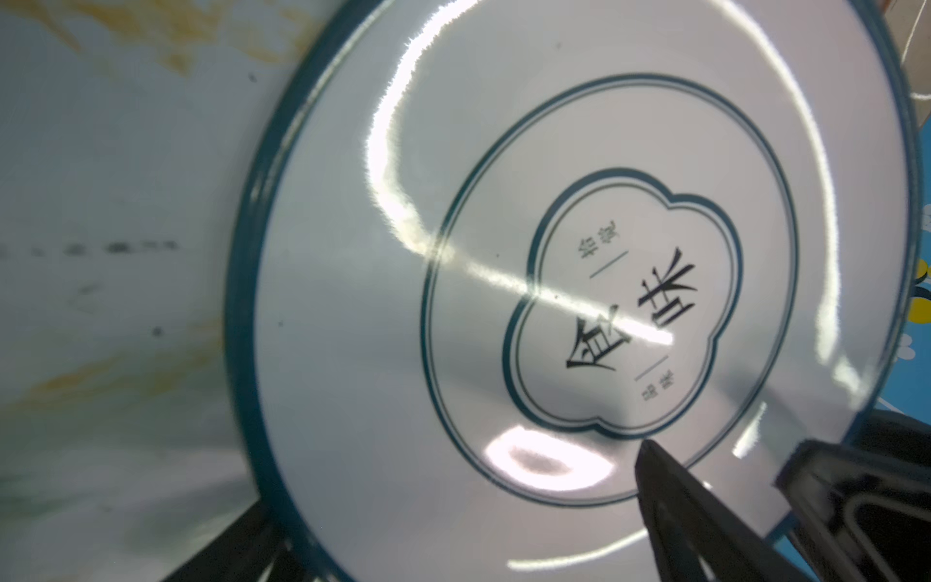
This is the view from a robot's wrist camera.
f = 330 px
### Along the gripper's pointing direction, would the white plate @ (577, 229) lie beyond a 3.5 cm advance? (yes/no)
no

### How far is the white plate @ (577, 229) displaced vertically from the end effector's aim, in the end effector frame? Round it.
up: 6 cm

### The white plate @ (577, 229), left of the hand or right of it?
right

